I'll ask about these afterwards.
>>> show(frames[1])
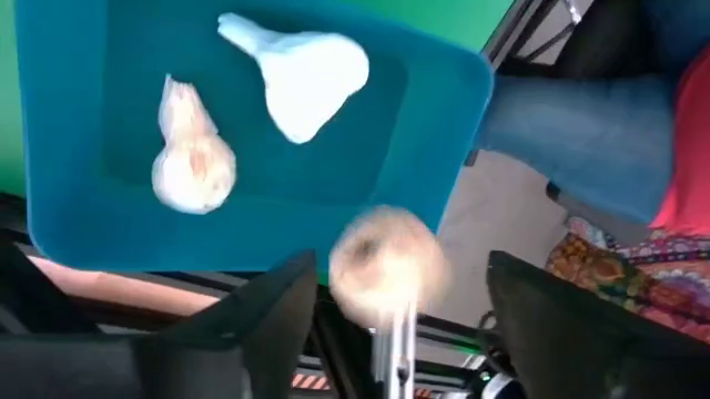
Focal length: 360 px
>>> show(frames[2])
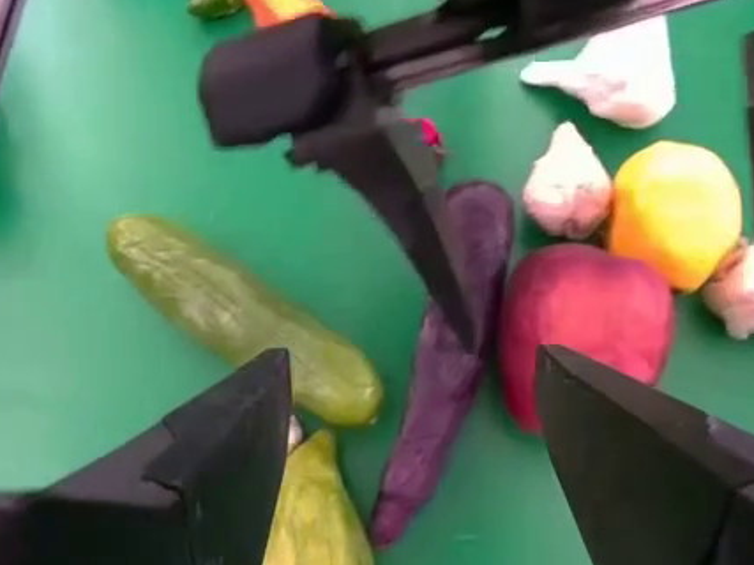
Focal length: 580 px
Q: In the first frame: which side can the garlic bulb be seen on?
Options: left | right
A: left
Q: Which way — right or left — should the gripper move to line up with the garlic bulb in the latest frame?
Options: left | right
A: right
